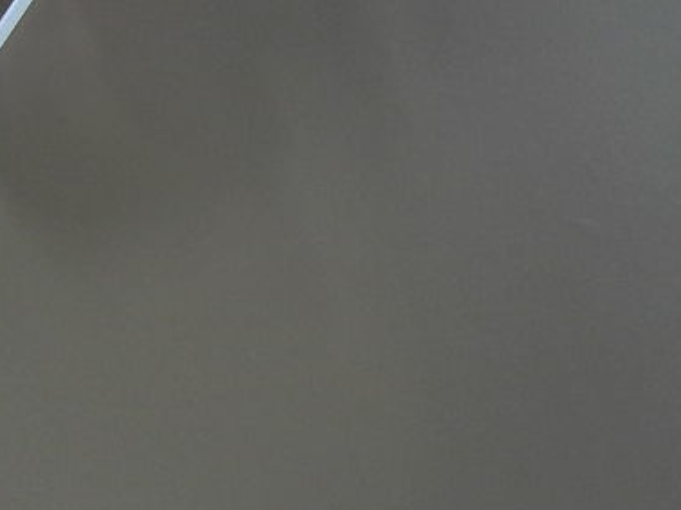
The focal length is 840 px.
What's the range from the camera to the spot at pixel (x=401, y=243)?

37.5 centimetres

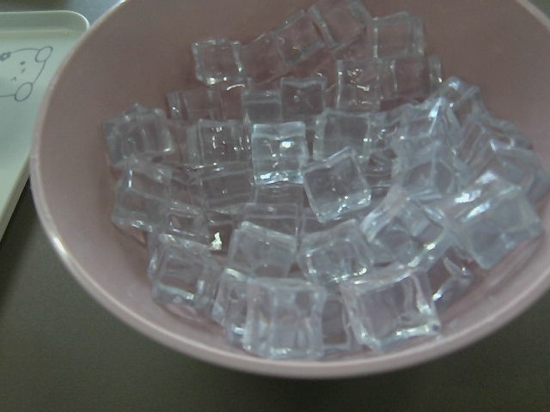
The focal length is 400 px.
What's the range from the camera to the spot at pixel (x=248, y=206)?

17.8 centimetres

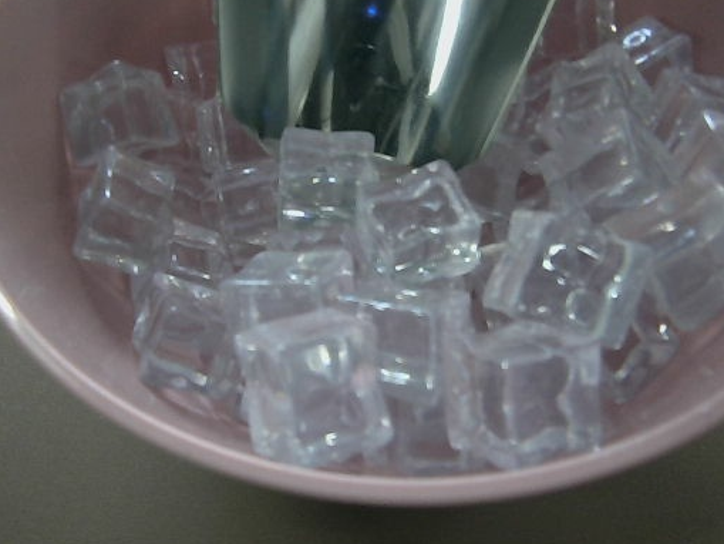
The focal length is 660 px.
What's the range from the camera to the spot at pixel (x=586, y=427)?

12.6 centimetres

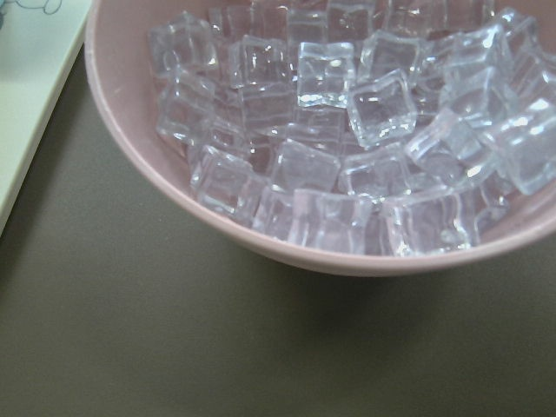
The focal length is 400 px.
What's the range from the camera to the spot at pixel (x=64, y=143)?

23.6 centimetres

